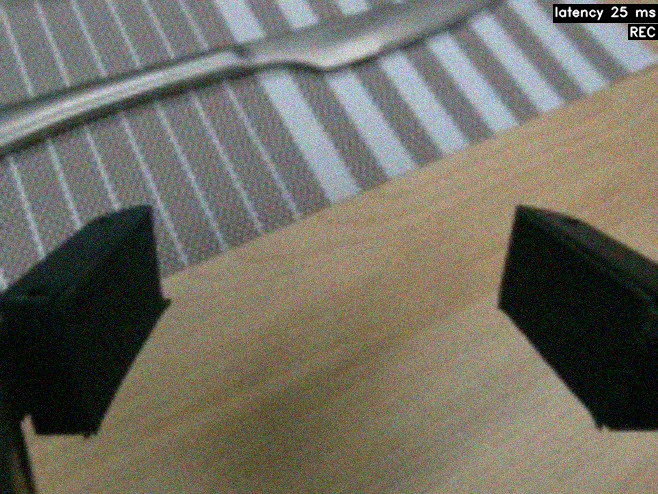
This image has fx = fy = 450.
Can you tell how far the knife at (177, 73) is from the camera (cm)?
I'd estimate 15.2 cm.
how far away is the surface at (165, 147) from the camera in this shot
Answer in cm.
Around 14.7 cm.
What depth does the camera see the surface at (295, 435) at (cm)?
12.0 cm from the camera.
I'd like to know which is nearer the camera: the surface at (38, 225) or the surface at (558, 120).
That would be the surface at (38, 225).
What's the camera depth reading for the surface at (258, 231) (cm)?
Roughly 14.1 cm.
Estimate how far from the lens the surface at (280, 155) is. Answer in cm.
15.2 cm.
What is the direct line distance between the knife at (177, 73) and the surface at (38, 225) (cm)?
I'd say 6.8 cm.
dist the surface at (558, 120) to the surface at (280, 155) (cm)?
Straight line: 10.6 cm.
